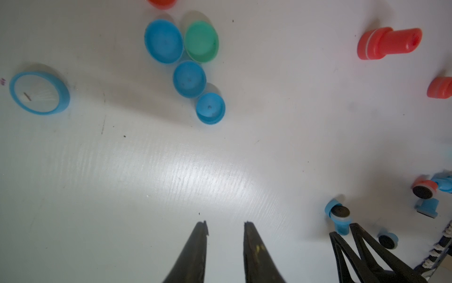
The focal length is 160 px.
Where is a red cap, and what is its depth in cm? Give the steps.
Position in the image: (382, 41)
Edges: (386, 27), (392, 53)
Span in the image = √((392 − 386)² + (53 − 27)²) = 27 px
Real span ≈ 2.5 cm
Depth = focal length × real span ÷ span in the image = 160 × 2.5 ÷ 27 = 14.8 cm
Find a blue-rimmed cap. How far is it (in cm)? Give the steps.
Position in the image: (38, 90)
Edges: (39, 71), (39, 114)
Span in the image = 114 − 71 = 43 px
Real span ≈ 2.6 cm
Depth = focal length × real span ÷ span in the image = 160 × 2.6 ÷ 43 = 9.7 cm
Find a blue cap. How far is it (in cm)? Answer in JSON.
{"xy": [163, 41], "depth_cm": 11.5}
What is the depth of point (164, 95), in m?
0.129
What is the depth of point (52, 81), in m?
0.103
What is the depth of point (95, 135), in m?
0.125
